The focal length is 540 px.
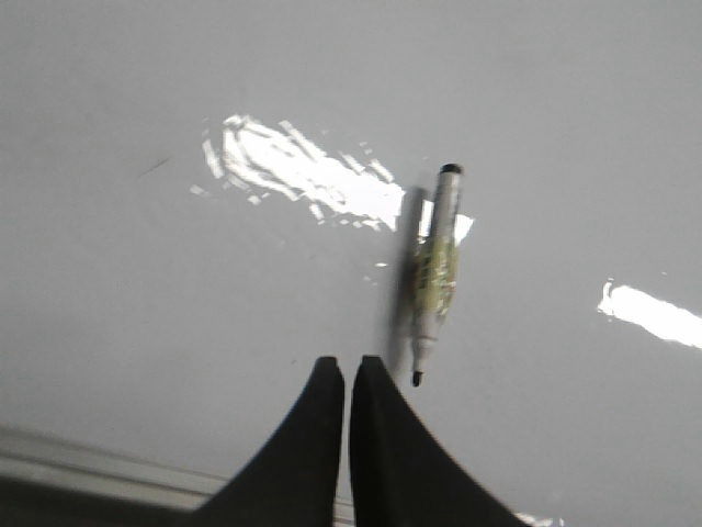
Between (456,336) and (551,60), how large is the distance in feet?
0.741

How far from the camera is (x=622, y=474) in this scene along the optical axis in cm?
34.6

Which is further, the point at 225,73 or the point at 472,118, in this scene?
the point at 472,118

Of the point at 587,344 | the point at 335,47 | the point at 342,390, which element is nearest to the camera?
the point at 342,390

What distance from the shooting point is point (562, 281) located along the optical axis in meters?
0.360

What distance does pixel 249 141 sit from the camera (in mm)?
286

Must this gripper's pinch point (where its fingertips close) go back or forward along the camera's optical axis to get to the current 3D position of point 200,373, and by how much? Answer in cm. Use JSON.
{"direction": "forward", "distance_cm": 13.3}

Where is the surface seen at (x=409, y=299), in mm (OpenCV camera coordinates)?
(33, 33, 307)

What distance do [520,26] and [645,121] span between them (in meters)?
0.133

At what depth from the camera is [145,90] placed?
268 mm

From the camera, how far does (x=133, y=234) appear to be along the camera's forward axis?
250 mm

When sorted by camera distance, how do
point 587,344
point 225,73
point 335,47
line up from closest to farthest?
point 225,73 < point 335,47 < point 587,344

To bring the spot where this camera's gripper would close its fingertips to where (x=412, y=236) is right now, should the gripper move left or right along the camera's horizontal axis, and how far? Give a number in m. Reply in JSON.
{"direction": "right", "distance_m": 0.036}

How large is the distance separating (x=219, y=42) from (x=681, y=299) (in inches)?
14.57

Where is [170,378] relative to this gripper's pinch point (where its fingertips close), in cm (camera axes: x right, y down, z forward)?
(-8.1, 2.8, 12.8)

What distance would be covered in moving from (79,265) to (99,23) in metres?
0.119

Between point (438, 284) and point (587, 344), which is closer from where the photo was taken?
point (438, 284)

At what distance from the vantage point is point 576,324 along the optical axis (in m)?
0.357

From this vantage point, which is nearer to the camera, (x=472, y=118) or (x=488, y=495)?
(x=488, y=495)

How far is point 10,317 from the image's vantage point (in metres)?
0.223

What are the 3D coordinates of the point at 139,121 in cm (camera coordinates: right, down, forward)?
(-10.3, -5.8, 26.3)

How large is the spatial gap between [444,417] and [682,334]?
218 millimetres

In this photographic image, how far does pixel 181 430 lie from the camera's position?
9.50 inches

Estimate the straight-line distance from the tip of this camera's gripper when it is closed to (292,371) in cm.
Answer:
15.9

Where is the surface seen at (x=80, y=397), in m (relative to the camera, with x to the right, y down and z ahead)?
(-0.113, 0.065, 0.228)

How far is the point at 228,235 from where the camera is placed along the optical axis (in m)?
0.269

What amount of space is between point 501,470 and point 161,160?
249 mm
